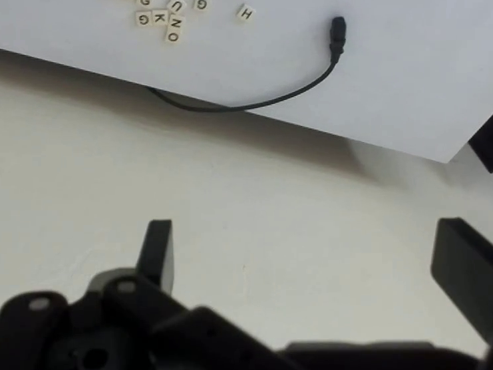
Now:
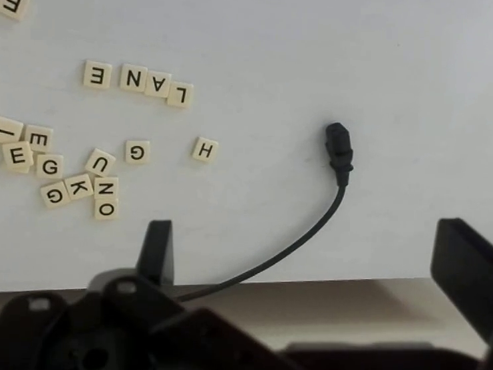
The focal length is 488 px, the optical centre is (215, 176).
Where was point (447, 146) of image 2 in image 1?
[419, 54]
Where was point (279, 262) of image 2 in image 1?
[275, 104]
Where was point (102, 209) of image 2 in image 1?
[170, 36]
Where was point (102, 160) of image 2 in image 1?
[178, 3]
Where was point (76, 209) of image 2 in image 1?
[154, 32]
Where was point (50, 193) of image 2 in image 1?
[141, 17]
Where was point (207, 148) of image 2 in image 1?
[248, 12]
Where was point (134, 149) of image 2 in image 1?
[200, 1]
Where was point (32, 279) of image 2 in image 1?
[117, 70]
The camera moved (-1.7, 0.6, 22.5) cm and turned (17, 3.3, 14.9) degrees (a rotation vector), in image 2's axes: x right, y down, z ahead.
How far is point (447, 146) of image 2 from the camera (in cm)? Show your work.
Match in image 1: (419, 54)
Lens distortion: small
Without the rotation = (419, 54) rotated by (-17, -3.3, -14.9) degrees = (362, 159)
Parallax in x = 362 - 447 = -85 px
Pixels from centre = 362 - 215 = 147 px
Depth = (focal length · move right - pixels from centre · move ahead) / parallax = (488 · (-1.7) - 147 · 22.5) / (-85) = (-829.6 - 3307.5) / (-85) = -4137.1 / (-85) = 48.7 cm
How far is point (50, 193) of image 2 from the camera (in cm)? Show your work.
Match in image 1: (141, 17)
Lens distortion: small
Without the rotation = (141, 17) rotated by (-17, -3.3, -14.9) degrees = (97, 191)
Parallax in x = 97 - 50 = 47 px
Pixels from centre = 97 - 215 = -118 px
Depth = (focal length · move right - pixels from centre · move ahead) / parallax = (488 · (-1.7) - (-118) · 22.5) / 47 = (-829.6 - (-2655)) / 47 = 1825.4 / 47 = 38.8 cm
